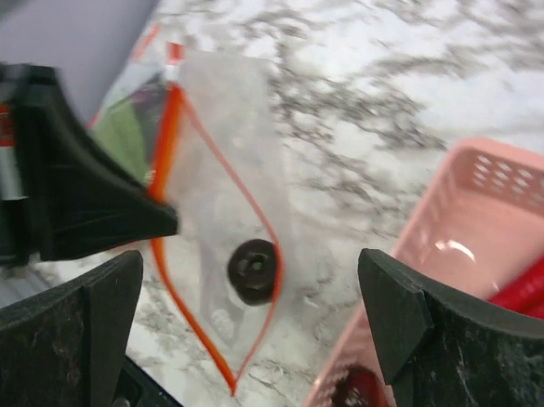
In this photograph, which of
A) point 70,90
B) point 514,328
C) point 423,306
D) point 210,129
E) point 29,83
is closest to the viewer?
point 514,328

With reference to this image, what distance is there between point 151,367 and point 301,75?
1.348 feet

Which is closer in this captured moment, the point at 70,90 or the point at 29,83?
the point at 29,83

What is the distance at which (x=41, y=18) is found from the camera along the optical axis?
0.547 m

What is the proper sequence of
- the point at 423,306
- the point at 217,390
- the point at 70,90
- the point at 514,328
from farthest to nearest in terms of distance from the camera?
1. the point at 70,90
2. the point at 217,390
3. the point at 423,306
4. the point at 514,328

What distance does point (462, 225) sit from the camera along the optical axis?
0.338 meters

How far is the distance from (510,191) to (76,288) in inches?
12.76

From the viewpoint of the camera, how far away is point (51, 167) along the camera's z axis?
0.610 feet

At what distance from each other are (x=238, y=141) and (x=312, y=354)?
0.903 feet

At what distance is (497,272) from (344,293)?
0.450 ft

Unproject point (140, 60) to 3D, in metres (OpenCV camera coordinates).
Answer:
(-0.225, -0.245, 0.626)

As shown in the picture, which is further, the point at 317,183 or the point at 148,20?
the point at 148,20

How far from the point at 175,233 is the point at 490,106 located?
0.323 metres

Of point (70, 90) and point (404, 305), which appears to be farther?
point (70, 90)

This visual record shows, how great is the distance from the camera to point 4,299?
601 millimetres

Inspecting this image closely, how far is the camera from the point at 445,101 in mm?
381

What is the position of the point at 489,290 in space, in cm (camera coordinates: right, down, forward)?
(18.8, 7.5, 31.4)

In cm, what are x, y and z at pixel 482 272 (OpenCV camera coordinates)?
(18.5, 6.1, 32.1)

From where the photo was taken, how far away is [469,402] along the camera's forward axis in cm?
7.2

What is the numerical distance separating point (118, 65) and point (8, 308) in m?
0.677

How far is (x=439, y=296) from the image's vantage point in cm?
9.1

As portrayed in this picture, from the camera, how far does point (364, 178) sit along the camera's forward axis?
0.395 m

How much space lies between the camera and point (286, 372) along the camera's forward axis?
371 mm
